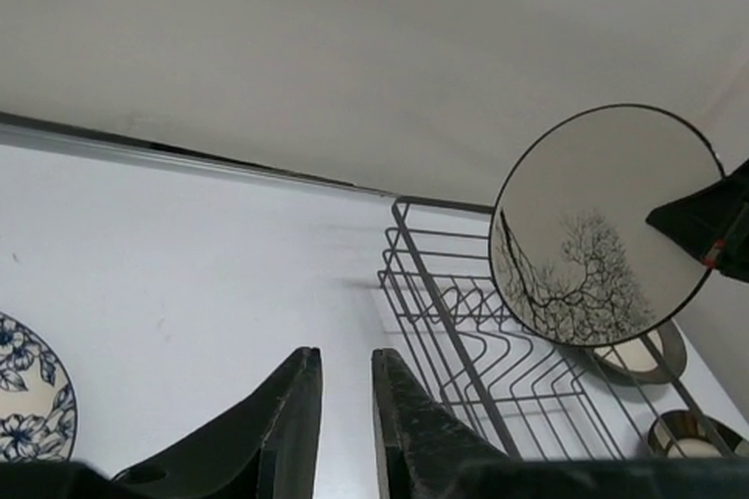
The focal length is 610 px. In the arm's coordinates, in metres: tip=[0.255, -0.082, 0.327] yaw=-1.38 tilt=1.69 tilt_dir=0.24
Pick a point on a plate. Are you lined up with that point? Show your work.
Plate: at (589, 275)
Going straight down, the gripper lands: below the picture
Offset right in the picture: about 0.265 m
Offset up in the picture: about 0.280 m
Picture right, in the arm's axes = (cos(yaw), sin(yaw)) = (cos(-1.38), sin(-1.38)) = (0.190, -0.982)
Picture up, in the arm's axes = (-sin(yaw), cos(yaw)) = (0.982, 0.190)
Move = offset right * picture right + offset up * picture up = 0.265 * (0.190, -0.982) + 0.280 * (0.982, 0.190) = (0.325, -0.207) m
Target = tip + move = (0.255, -0.082) + (0.325, -0.207) = (0.580, -0.289) m
Distance to move = sqrt(0.325^2 + (-0.207)^2) = 0.385 m
Lined up (within 0.02 m)? 0.385 >= 0.02, so no
